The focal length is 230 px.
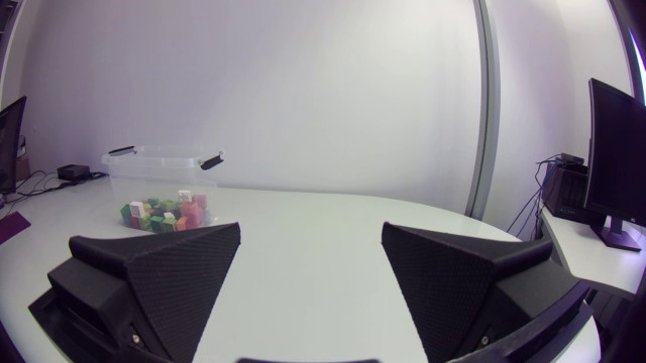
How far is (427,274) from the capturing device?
0.209 ft

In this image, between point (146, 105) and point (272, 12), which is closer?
point (272, 12)

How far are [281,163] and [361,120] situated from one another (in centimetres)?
32.0

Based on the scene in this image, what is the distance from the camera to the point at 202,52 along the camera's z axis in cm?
70.1

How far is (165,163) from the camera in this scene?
1.179 feet

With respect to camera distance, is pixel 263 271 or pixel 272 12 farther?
pixel 272 12

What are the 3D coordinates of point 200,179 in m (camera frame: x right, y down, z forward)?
(-0.227, 0.020, 0.420)

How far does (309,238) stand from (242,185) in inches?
16.84

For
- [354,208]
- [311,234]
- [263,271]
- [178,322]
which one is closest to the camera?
[178,322]

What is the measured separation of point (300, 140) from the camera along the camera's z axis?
0.785 meters

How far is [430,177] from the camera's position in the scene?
0.824 m

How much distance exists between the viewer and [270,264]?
1.245 ft

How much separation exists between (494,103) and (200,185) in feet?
2.625

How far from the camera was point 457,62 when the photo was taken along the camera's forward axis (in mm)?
720

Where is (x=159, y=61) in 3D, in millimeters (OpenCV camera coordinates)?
(-619, -439, 695)

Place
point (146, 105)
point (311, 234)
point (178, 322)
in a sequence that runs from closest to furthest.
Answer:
1. point (178, 322)
2. point (311, 234)
3. point (146, 105)

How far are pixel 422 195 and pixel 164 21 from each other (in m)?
1.290

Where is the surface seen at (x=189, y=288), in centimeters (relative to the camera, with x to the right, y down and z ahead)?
(-4.1, 3.9, 6.0)

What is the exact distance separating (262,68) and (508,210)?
1.306m

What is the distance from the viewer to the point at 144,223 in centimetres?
41.2

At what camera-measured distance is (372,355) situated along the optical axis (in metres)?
0.196

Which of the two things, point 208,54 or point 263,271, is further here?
point 208,54

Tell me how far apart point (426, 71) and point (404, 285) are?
0.867m
